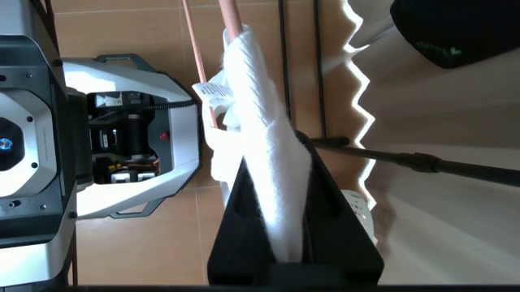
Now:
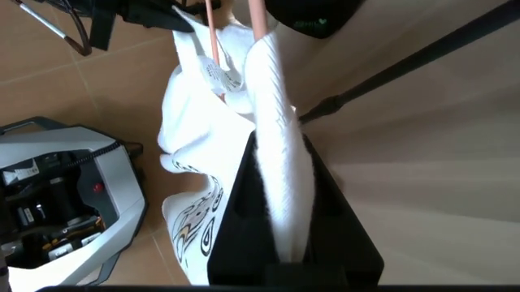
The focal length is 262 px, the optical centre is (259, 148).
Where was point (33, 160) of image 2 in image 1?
[121, 93]
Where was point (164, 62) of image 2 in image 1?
[260, 29]
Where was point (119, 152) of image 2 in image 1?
[190, 110]
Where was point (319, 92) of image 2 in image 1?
[411, 117]
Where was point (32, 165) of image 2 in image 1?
[118, 97]
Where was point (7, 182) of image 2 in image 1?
[97, 105]
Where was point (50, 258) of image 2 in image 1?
[112, 180]
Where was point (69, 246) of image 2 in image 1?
[128, 175]
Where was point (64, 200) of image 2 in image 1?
[134, 136]
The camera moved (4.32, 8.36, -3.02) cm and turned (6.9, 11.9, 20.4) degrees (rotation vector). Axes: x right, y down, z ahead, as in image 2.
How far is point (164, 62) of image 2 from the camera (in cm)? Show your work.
Match in image 1: (260, 29)
Lens distortion: small
Corrected for the turn = (260, 29) rotated by (-6.9, -11.9, -20.4) degrees = (171, 78)
Shift in y = 78 - 62 = 16 px
Pixels from centre = 78 - 148 = -70 px
Depth = (focal length × move down - pixels from centre × move ahead) / shift = (262 × 8.36 - (-70) × (-3.02)) / 16 = (2190.32 - 211.4) / 16 = 1978.92 / 16 = 123.7 cm
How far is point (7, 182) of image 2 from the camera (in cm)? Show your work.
Match in image 1: (97, 105)
Lens distortion: too large to triangulate
Depth ≈ 82.3 cm
